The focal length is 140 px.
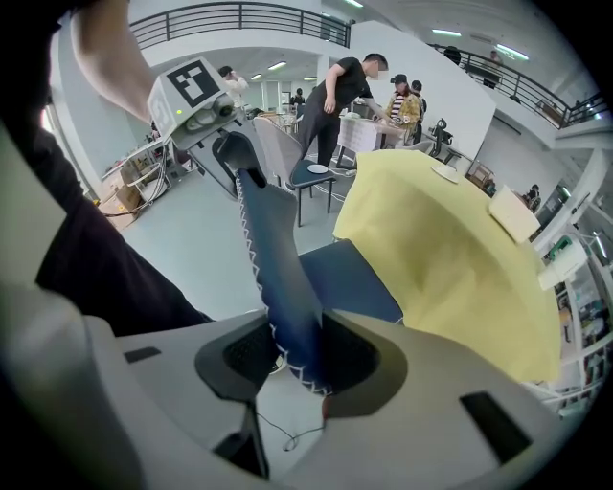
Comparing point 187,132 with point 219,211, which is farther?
point 219,211

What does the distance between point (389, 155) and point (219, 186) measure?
0.70m

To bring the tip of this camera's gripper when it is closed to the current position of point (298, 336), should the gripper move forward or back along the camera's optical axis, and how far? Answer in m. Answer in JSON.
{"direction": "back", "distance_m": 0.022}

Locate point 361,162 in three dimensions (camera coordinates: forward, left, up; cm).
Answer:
(53.8, -23.9, 32.1)

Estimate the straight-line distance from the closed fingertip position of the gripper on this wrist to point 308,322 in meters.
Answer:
0.02

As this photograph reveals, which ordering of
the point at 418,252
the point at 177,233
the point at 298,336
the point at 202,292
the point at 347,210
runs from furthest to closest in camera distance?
1. the point at 177,233
2. the point at 202,292
3. the point at 347,210
4. the point at 418,252
5. the point at 298,336

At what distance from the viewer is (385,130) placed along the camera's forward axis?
1277 millimetres

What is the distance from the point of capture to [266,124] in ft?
2.16

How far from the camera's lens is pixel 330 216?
1.39m

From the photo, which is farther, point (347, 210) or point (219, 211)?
point (219, 211)

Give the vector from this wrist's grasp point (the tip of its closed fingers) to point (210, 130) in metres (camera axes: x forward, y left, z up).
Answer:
(0.034, 0.115, 0.194)

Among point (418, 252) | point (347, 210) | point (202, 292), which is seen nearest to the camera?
point (418, 252)

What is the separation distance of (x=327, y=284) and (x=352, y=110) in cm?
451.8

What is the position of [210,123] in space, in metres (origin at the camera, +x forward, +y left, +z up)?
(0.137, 0.122, 0.150)

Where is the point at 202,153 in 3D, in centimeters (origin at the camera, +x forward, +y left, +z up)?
(14.1, 12.6, 10.6)

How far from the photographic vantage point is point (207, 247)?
46.51 inches

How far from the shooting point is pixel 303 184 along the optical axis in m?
0.94

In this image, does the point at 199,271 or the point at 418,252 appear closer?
the point at 418,252

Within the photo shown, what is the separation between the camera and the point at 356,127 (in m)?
1.35

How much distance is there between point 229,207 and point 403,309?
1752 millimetres

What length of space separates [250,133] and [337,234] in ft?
2.08

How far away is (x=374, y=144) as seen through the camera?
1277 mm

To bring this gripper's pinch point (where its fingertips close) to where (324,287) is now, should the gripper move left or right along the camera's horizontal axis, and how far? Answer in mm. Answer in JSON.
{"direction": "right", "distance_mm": 80}

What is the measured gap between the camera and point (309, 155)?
2.49 meters

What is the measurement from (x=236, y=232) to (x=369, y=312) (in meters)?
1.26

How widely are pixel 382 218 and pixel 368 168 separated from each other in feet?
0.69

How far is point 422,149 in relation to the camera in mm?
1102
